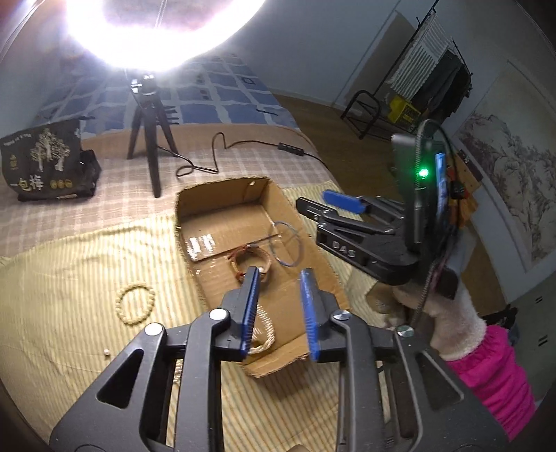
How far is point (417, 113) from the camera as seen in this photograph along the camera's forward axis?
5.734 ft

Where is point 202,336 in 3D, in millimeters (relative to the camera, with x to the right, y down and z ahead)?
(-27, 42, 65)

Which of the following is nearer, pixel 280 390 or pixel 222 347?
pixel 222 347

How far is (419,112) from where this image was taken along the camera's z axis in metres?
1.747

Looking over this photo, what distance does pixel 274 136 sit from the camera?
0.566 m

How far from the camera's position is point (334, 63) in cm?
151.6

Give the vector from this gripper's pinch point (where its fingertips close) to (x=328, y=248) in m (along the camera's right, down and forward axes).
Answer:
(0.040, -0.012, 0.037)

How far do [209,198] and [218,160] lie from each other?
14.0cm

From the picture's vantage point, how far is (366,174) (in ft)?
4.471

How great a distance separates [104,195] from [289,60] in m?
1.717

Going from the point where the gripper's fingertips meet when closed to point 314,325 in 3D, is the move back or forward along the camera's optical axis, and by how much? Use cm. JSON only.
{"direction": "back", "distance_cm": 5.5}

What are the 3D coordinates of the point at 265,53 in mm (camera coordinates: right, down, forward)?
(-101, -1272, 1278)

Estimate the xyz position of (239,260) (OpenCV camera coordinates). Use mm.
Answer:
(-58, 61, 317)

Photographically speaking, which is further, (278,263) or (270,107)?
(270,107)

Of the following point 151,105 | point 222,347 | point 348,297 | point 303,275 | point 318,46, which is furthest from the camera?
point 318,46

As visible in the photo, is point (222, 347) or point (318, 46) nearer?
point (222, 347)

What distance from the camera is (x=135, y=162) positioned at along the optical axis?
1.145 ft

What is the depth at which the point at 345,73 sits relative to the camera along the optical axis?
1633 mm

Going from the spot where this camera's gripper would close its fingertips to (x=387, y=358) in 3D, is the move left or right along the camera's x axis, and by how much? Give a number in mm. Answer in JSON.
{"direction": "right", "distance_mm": 42}

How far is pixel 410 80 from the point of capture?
4.518 ft

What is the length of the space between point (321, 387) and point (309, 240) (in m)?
0.233

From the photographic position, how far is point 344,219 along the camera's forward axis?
18.2 centimetres

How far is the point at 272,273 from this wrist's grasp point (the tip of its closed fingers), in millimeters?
201

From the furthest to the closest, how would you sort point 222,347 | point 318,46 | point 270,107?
point 318,46
point 270,107
point 222,347

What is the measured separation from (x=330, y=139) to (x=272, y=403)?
61.16 inches

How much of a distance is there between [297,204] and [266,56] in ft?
5.397

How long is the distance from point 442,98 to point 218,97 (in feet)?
6.962
